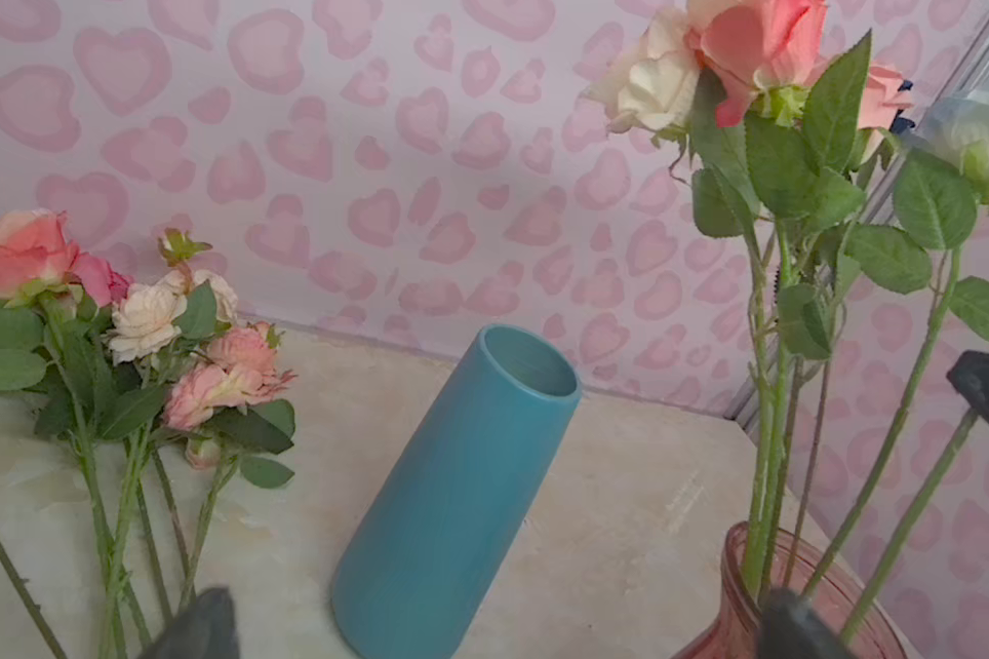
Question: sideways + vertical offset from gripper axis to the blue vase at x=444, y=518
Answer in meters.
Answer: You'd move 0.023 m to the left and 0.237 m down.

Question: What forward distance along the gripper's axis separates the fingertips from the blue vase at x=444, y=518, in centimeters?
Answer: Estimated 23.4 cm.

